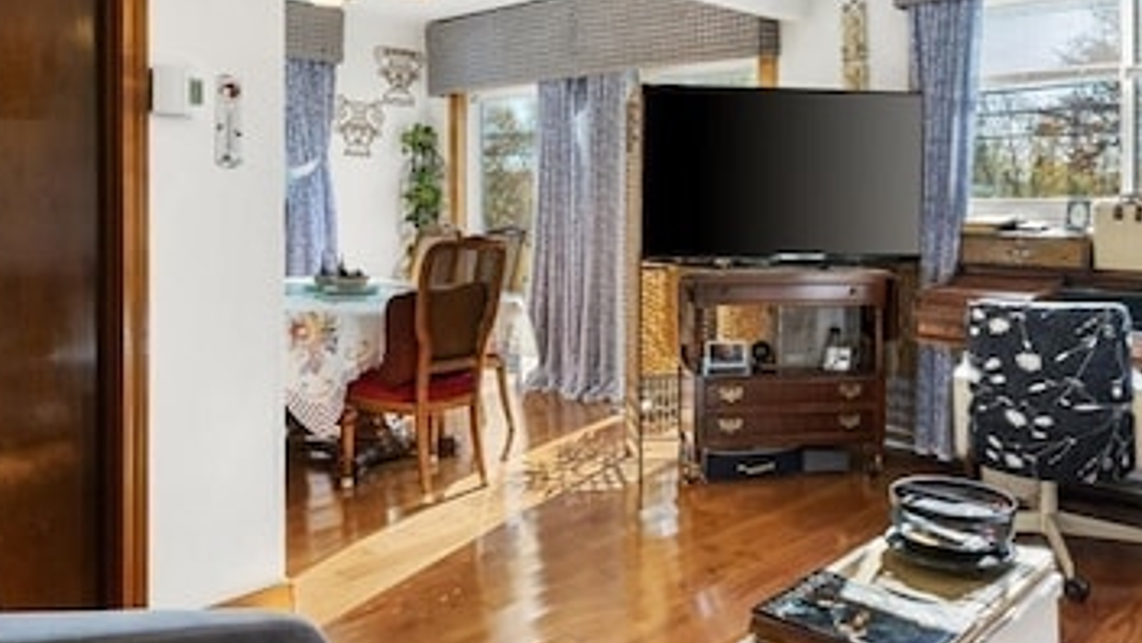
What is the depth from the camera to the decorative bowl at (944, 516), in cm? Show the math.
Opposite edges: (889, 518), (1016, 518)
Physical size across the line of sight ≈ 27.1 cm
Apparent size = 1016 - 889 = 127 px
Focal length ≈ 960 px
Distance from the camera = focal length × physical size / apparent size = 960 × 27.1 / 127 = 204.9 cm
